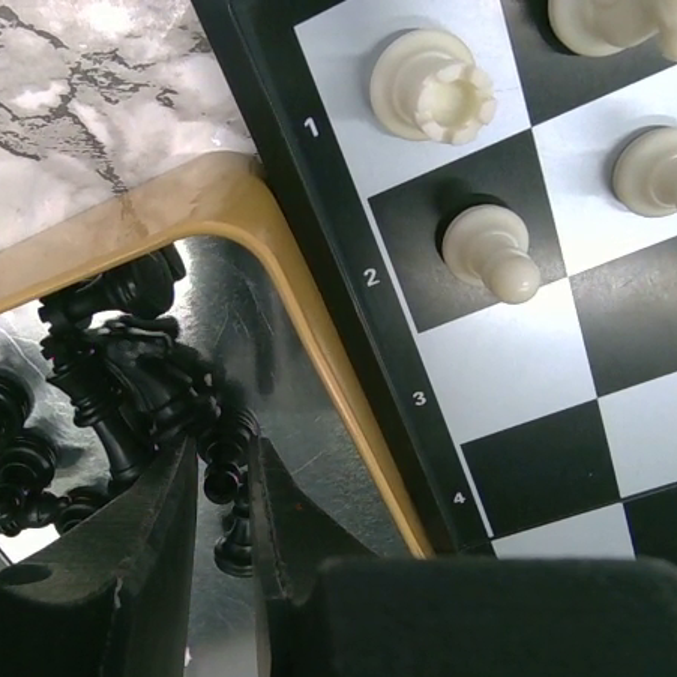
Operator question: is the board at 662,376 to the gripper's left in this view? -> No
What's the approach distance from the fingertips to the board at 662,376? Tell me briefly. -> 7 mm more.
